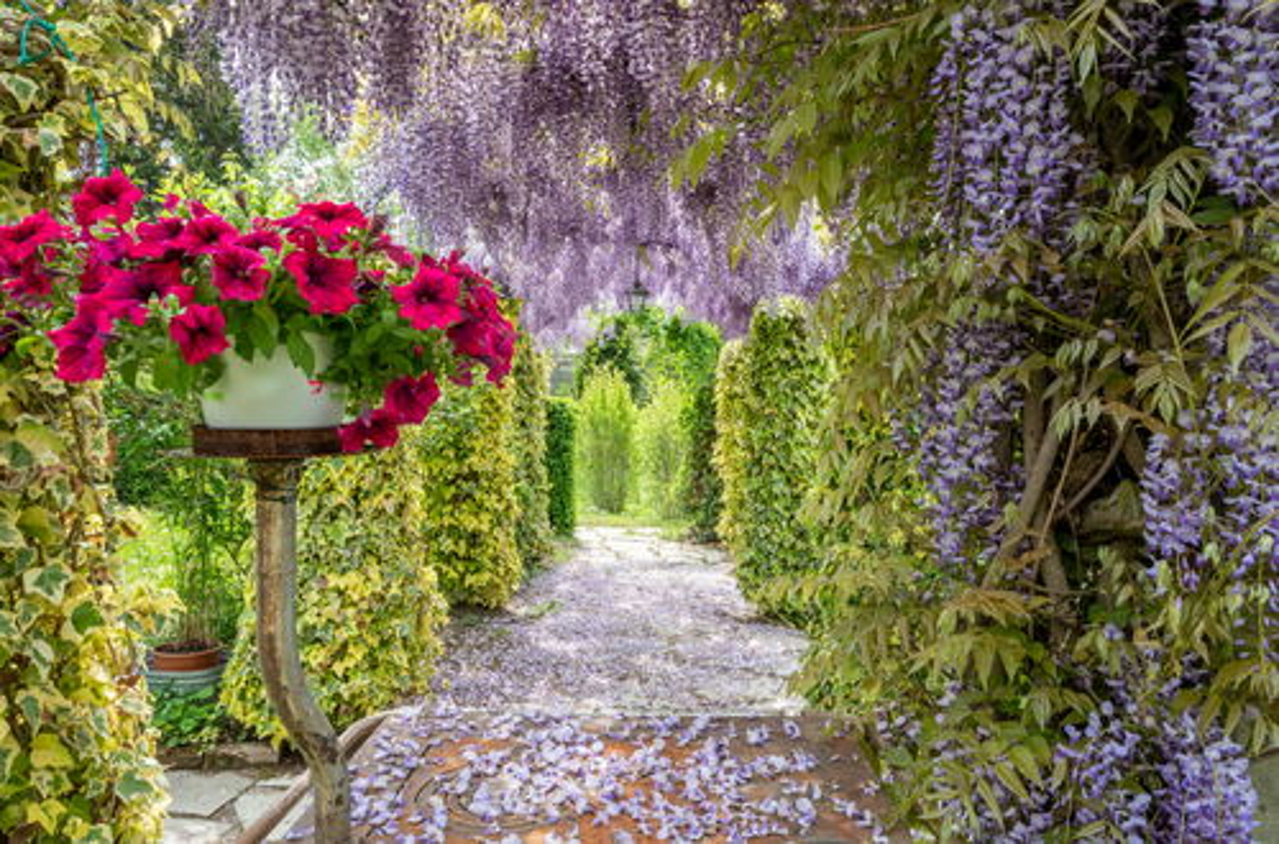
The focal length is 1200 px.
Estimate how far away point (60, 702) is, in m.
2.439
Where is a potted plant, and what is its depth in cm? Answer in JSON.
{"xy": [203, 571], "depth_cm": 450.8}
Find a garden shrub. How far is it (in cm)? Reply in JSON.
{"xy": [354, 592], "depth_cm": 405.8}
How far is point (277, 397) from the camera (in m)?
2.134
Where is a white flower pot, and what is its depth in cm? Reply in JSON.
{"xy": [272, 392], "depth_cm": 213.1}
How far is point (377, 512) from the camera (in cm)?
411.7
